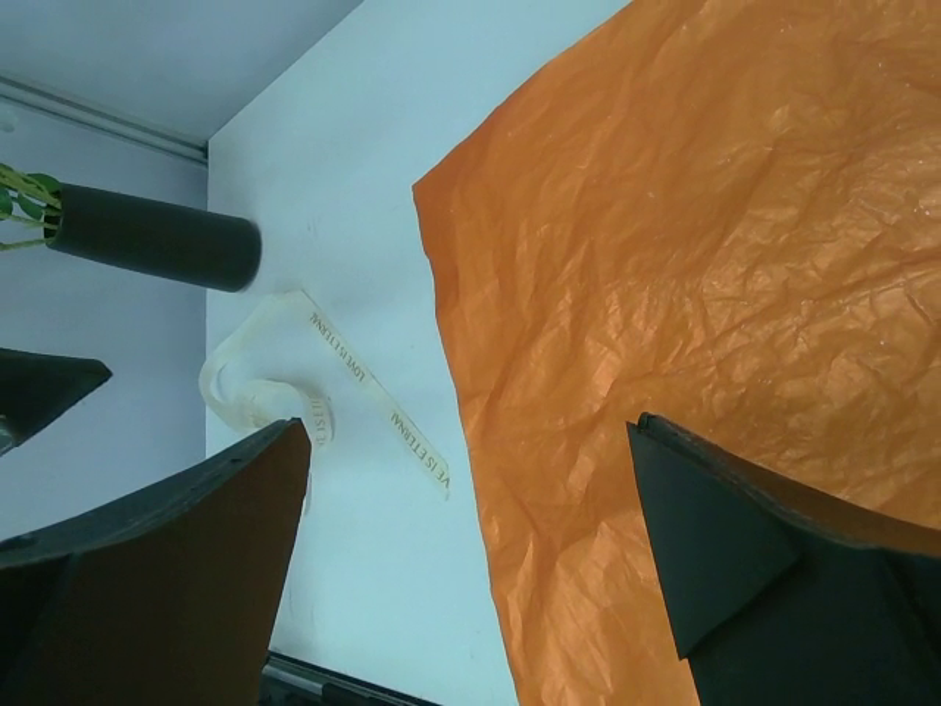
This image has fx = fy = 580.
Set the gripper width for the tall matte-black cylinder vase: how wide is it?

8.2 centimeters

